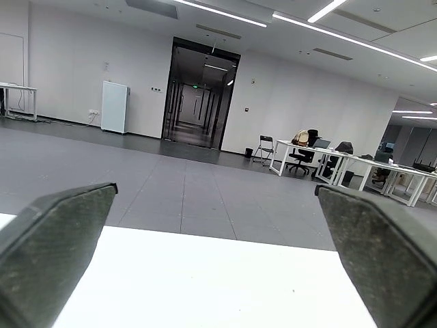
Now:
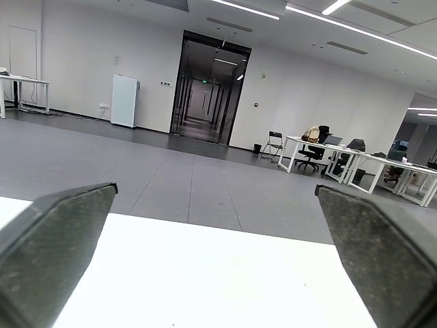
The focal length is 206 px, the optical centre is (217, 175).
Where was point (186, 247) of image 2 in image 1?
[179, 258]
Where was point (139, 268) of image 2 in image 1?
[132, 281]
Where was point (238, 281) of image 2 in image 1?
[231, 290]
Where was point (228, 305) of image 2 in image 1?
[221, 315]
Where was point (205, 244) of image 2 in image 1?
[198, 254]
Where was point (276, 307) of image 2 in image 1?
[268, 314]
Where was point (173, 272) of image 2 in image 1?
[166, 284]
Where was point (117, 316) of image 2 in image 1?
out of view
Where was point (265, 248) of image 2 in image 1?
[257, 255]
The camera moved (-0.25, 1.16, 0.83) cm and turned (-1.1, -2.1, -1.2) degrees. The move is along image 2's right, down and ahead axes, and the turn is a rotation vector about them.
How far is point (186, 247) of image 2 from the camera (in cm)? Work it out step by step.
Same point in image 1: (179, 258)
Lens distortion: small
Without the rotation = (179, 258) rotated by (1.1, 2.1, 1.2) degrees = (185, 252)
Parallax in y = 252 - 247 = 5 px, too small to triangulate
Estimated depth ≈ 37.6 cm
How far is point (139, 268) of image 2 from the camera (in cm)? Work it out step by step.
Same point in image 1: (132, 281)
Lens distortion: small
Without the rotation = (132, 281) rotated by (1.1, 2.1, 1.2) degrees = (139, 273)
Parallax in y = 273 - 268 = 5 px, too small to triangulate
Estimated depth ≈ 31.6 cm
